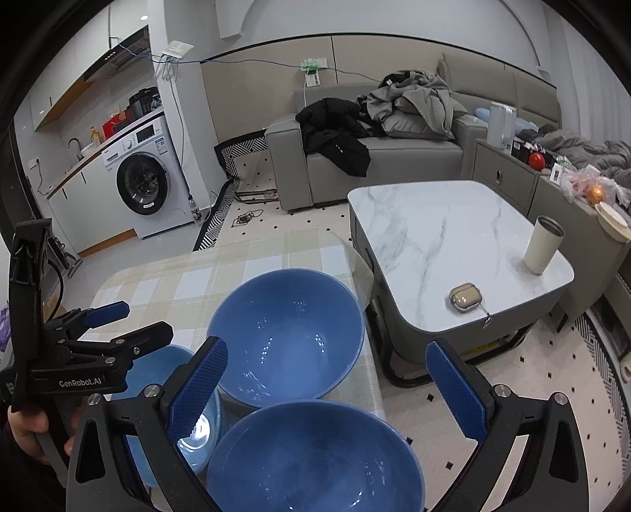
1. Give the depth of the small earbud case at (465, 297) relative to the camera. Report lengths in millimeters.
436
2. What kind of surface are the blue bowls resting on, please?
A table with a checked cloth.
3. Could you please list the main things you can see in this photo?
I can see blue bowls, a checked tablecloth, a table with a marble-look top, a grey sofa with clothes on it, a washing machine, some kitchen cabinets and a black gripper with blue pads.
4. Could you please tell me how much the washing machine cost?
I'm sorry, but I can't tell the washing machine's price from a photo.
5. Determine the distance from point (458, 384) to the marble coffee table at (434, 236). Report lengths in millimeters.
620
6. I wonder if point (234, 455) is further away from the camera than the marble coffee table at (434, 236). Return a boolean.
false
